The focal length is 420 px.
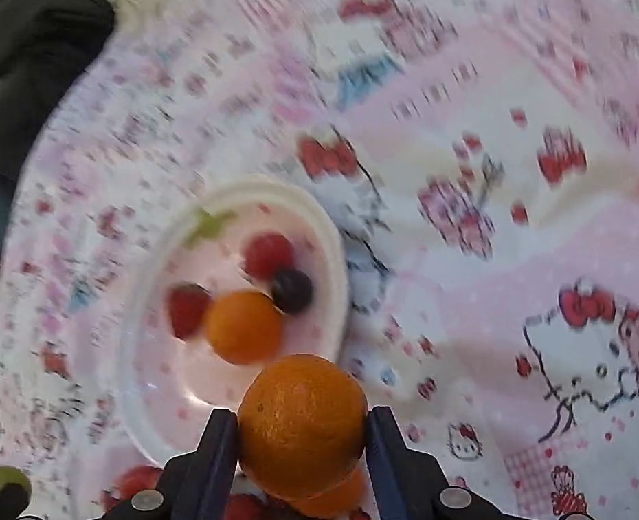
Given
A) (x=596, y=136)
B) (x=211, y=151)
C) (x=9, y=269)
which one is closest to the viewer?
(x=596, y=136)

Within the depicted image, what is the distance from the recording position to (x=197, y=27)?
497 mm

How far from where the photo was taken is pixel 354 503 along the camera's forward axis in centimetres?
16.9

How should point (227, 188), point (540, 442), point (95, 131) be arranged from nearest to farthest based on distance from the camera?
point (540, 442) < point (227, 188) < point (95, 131)

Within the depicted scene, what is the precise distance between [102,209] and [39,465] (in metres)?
0.286

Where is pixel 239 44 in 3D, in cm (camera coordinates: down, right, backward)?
(-23.4, -8.2, -40.9)

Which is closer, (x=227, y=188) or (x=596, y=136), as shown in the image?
(x=596, y=136)

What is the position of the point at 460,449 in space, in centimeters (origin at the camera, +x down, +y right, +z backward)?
(7.9, 6.2, -16.1)

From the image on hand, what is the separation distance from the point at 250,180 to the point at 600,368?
0.233 metres

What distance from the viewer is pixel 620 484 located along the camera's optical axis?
0.108 m

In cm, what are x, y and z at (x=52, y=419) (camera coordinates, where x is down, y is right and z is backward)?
(15.0, -26.4, -33.5)

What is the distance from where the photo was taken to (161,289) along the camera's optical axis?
0.314m

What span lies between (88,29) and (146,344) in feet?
3.469

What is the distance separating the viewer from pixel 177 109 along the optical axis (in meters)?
0.427

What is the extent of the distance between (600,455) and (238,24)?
49.9cm

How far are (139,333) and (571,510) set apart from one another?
0.989 ft

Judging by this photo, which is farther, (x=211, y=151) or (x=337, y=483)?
(x=211, y=151)

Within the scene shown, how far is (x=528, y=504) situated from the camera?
0.129 meters

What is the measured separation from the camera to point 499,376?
6.10 inches

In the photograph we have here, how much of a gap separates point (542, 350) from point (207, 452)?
0.128 meters

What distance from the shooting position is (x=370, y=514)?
16.8 cm

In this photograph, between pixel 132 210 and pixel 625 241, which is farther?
pixel 132 210

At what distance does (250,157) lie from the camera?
0.307 metres
